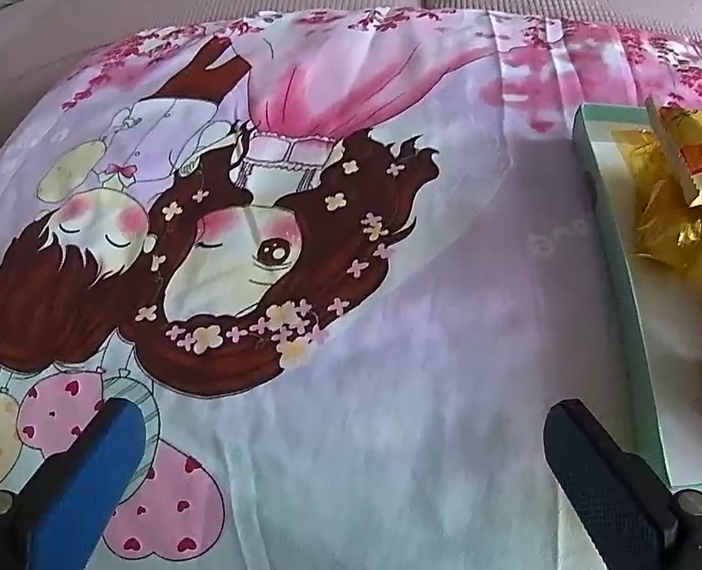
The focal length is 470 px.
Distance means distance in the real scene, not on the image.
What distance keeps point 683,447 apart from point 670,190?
0.123 m

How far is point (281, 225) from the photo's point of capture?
0.267m

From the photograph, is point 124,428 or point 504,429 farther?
point 504,429

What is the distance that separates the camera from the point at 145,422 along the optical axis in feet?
0.692

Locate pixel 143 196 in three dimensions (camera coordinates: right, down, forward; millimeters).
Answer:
(-139, -59, 292)

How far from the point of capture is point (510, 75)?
317 mm

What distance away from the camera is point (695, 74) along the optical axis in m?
0.298

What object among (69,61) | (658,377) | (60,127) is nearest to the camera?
(658,377)

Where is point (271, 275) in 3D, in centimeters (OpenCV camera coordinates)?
(-4.2, -0.5, 25.0)

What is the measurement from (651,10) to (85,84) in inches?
23.91

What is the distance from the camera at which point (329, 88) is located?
0.331 m

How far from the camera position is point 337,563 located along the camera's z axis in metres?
0.170

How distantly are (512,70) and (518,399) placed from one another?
0.825 ft

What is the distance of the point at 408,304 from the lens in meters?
0.231

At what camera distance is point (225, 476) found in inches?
7.64

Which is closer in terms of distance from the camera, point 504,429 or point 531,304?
point 504,429

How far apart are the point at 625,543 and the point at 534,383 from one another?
0.135m

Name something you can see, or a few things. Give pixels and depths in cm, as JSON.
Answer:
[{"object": "cartoon-print cloth", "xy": [381, 547], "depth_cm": 17.1}]
